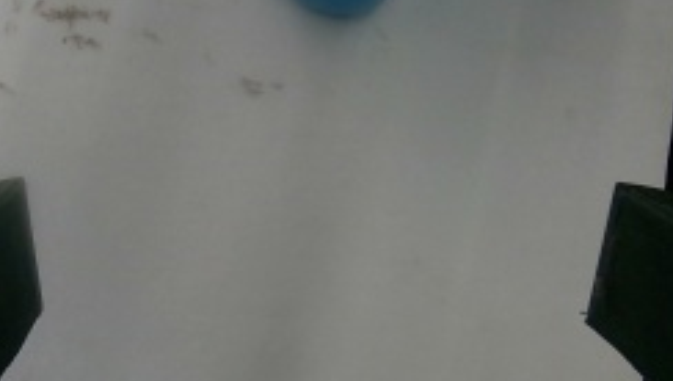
Q: Estimate the camera's range to pixel (533, 167). Answer in a sentence.
A: Relative to the camera, pixel (533, 167) sits at a depth of 9.5 inches.
Q: How far does the camera sit from pixel (23, 241)? Answer in a sentence.
A: From where the picture was taken, pixel (23, 241) is about 3.4 inches away.
Q: Report the depth value at pixel (293, 354). Answer in a sentence.
A: The distance between the camera and pixel (293, 354) comes out to 8.6 inches.
Q: What is the direct line distance between pixel (48, 211) and pixel (293, 354)? Answer in a sentence.
A: Measured in 3D, the distance from pixel (48, 211) to pixel (293, 354) is 4.1 inches.
Q: Does the gap between the lens and pixel (423, 285) exceed 20 inches? (yes/no)
A: no
Q: What's the depth of pixel (340, 161) in this frame? Tell me briefly.
A: The distance from the camera to pixel (340, 161) is 9.0 inches.
Q: How much distance lies between pixel (23, 241) and pixel (423, 285), point to point? Tell me briefly.
A: The straight-line distance between pixel (23, 241) and pixel (423, 285) is 6.5 inches.
Q: depth check: pixel (48, 211) vs pixel (616, 9), which is farther
Answer in a sentence.
A: Ranking pixel (48, 211) and pixel (616, 9) by depth, the farther comes out as pixel (616, 9).
